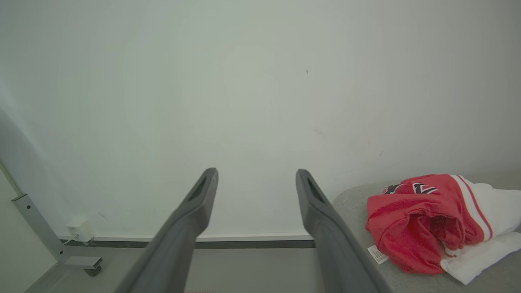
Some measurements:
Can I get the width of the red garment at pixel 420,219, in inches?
5.1 in

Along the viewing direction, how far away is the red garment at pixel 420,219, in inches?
9.5 in

